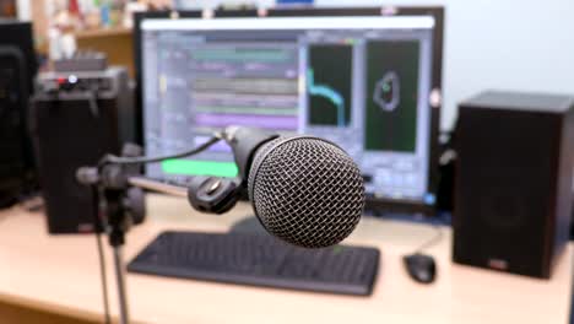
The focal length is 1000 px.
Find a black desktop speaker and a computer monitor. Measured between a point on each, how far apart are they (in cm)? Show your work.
Black desktop speaker: pixel (77, 139), depth ≈ 178.8 cm
Computer monitor: pixel (298, 88), depth ≈ 176.2 cm
Offset across the image ≈ 40.4 cm
Depth offset = 178.8 - 176.2 = 2.6 cm
Total distance = sqrt(offset across the image^2 + depth offset^2) = sqrt(40.4^2 + 2.6^2) = 40.5 cm
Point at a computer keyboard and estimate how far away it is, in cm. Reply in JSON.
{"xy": [260, 262], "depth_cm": 165.2}
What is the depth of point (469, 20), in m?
2.108
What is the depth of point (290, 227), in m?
1.080
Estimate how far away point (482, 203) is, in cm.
162.7
